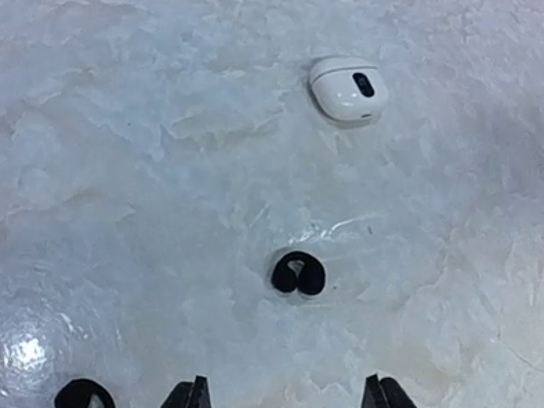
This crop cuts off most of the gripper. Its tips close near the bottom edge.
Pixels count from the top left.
Quick check: fingertips to the white case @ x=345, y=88, along the approach axis, how far?
Around 228 mm
From the jaws, how far left or right is the white case?
Right 41 mm
